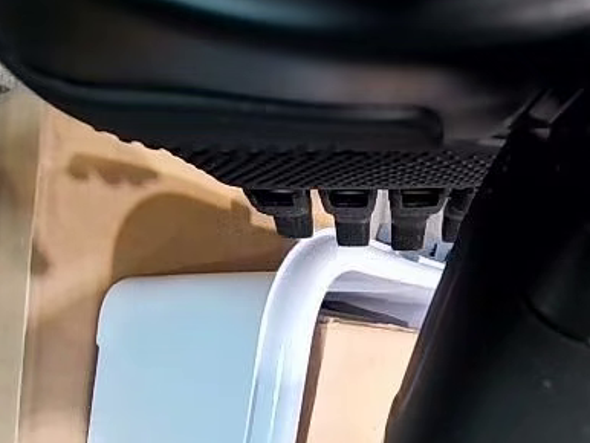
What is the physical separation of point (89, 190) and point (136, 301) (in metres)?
0.116

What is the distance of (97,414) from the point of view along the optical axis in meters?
0.468

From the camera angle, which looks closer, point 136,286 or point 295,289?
point 295,289

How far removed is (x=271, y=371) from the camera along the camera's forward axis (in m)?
0.269

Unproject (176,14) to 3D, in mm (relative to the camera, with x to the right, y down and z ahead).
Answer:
(-11, -19, 50)

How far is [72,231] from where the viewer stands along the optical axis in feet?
1.544

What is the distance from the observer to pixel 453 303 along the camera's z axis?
0.061 m

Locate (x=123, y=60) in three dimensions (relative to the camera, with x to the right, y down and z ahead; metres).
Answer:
(-0.018, -0.017, 0.057)

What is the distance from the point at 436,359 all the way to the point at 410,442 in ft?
0.052

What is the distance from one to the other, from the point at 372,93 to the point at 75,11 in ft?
0.098

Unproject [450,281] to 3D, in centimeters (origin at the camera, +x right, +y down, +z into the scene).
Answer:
(2.2, 0.8, 6.2)

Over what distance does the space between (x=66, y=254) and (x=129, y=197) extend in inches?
2.98

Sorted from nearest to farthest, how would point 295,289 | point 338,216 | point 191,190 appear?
point 338,216 < point 295,289 < point 191,190

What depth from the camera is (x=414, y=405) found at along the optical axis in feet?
0.221

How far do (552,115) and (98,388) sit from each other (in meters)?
0.502

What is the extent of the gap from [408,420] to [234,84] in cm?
5.4

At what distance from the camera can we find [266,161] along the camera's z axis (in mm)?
88

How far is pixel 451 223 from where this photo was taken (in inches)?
5.72

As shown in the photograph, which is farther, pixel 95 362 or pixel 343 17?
pixel 95 362

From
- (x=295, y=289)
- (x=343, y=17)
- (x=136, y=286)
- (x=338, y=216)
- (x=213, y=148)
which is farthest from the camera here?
(x=136, y=286)

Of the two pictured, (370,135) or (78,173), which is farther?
(78,173)

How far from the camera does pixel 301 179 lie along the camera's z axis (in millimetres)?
97

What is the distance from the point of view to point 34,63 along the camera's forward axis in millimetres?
61
